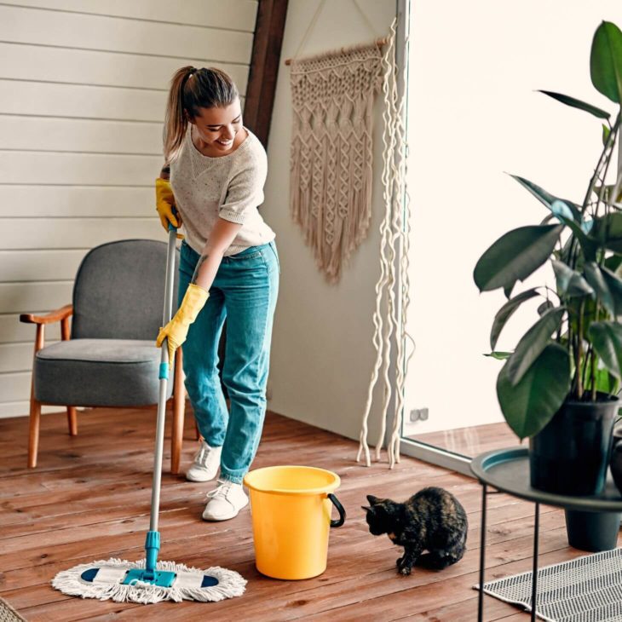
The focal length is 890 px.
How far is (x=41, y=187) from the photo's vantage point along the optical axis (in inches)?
141

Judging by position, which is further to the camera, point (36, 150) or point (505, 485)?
point (36, 150)

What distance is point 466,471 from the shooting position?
3125mm

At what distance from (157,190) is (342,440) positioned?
1.36 meters

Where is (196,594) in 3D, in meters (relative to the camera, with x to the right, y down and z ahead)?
(-0.27, 0.66, 2.08)

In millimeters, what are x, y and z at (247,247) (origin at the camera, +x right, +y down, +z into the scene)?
(-185, -185, 2586)

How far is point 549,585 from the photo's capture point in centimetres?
216

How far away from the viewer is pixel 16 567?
2.24 metres

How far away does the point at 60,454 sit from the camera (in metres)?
3.32

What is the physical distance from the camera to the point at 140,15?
11.7 ft

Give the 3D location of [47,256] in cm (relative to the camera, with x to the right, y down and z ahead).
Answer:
(-111, -23, 372)

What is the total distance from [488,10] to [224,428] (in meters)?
1.67

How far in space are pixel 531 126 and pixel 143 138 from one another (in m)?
1.68

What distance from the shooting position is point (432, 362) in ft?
11.0

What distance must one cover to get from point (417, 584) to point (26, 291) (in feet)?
7.39

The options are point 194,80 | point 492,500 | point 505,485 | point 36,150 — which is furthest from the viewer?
point 36,150

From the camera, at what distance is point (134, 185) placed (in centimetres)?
382

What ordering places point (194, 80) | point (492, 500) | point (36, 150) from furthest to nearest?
point (36, 150) > point (492, 500) > point (194, 80)

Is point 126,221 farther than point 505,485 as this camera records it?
Yes

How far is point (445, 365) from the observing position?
3.29m

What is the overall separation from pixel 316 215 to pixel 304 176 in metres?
0.18

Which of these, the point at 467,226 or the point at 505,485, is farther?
the point at 467,226

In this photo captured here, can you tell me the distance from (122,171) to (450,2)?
151cm
